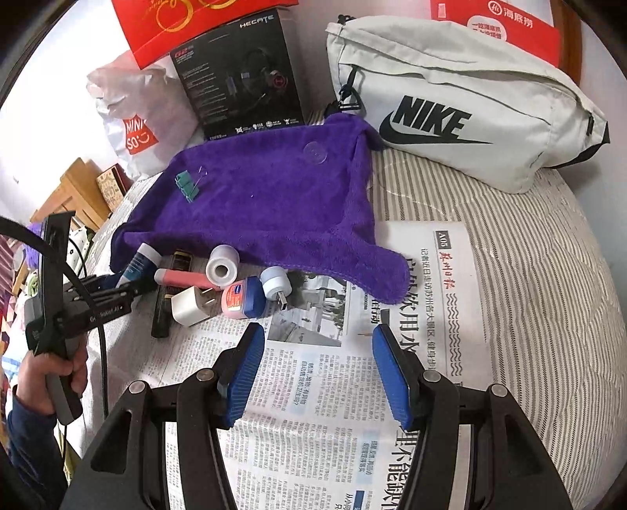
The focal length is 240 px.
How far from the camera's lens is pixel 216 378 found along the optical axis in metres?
0.073

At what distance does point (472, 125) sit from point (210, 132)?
454 millimetres

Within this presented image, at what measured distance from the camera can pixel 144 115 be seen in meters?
0.276

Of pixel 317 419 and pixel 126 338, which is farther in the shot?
pixel 126 338

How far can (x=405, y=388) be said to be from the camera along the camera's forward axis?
0.232 ft

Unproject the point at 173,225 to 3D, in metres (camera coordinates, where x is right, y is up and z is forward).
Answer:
(-0.203, 0.058, 0.291)

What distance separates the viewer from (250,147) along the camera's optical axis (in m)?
0.336

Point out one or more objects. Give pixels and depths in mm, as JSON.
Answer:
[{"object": "bottle", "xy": [137, 267], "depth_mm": 216}, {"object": "white charger", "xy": [190, 304], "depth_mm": 190}, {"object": "pink tube", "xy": [184, 279], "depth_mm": 212}, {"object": "black bar", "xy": [169, 298], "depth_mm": 209}, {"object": "newspaper", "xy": [314, 392], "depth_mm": 156}, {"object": "grey Nike bag", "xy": [451, 110], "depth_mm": 194}]

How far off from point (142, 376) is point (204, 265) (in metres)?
0.142

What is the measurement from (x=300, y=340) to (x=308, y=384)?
0.036 meters

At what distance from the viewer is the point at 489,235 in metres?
0.203

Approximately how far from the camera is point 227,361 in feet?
0.274

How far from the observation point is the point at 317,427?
0.451 ft

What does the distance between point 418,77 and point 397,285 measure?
244 millimetres

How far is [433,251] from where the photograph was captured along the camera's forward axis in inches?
7.83

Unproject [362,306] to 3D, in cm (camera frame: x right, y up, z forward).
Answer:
(3.6, -3.2, 19.0)

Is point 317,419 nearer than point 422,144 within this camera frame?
Yes

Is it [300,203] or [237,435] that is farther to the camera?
[300,203]
